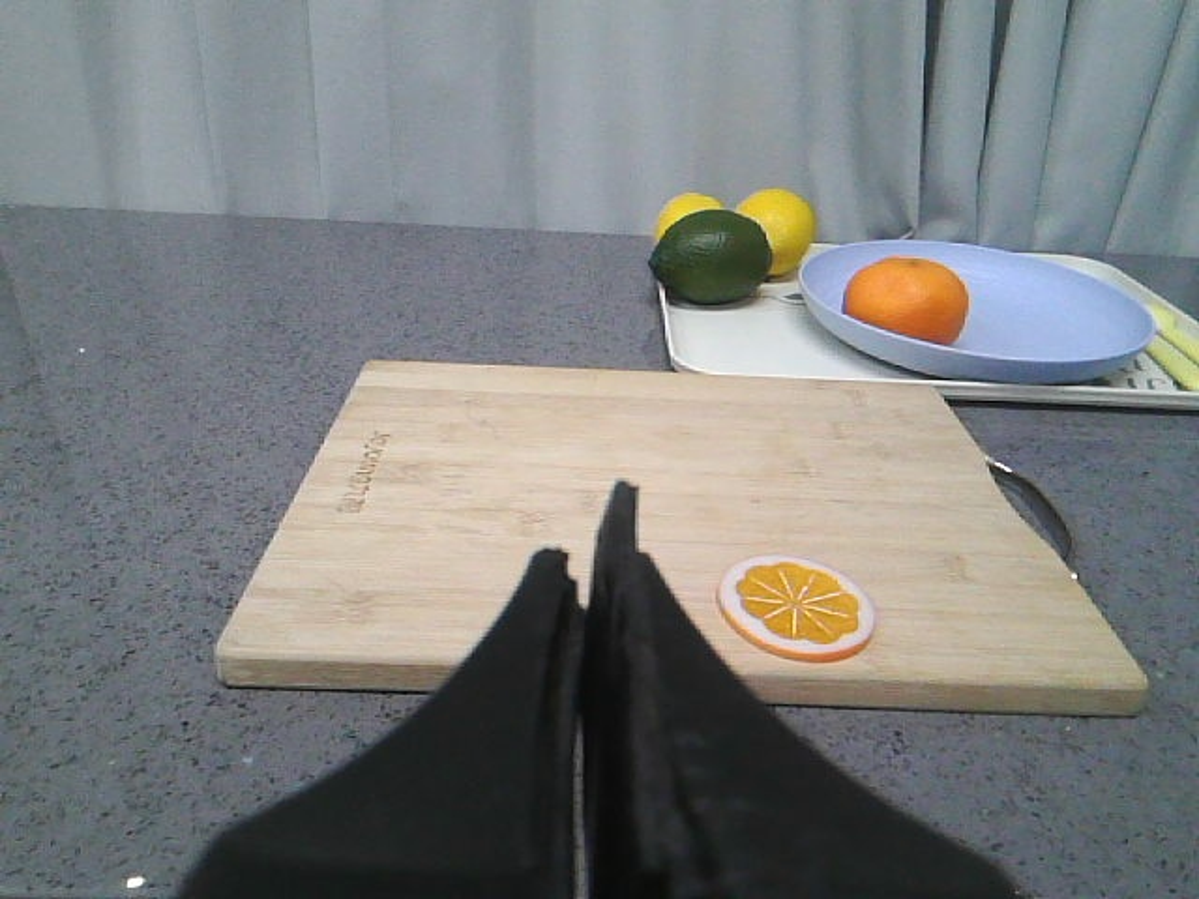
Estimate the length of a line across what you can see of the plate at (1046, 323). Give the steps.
Actual size: about 21.7 cm
Edges: (806, 298), (1155, 327)
Apparent size = sqrt((1155 - 806)^2 + (327 - 298)^2) = 350 px
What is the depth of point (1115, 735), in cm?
32.6
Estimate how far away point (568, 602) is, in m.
0.11
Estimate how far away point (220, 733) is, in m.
0.31
